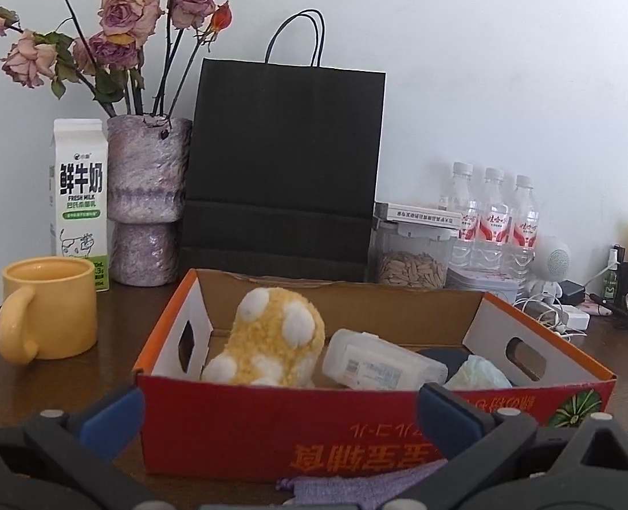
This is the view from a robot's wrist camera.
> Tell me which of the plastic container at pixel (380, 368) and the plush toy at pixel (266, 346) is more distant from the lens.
plastic container
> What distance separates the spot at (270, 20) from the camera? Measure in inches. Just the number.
24.5
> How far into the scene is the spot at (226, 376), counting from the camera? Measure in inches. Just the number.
9.4
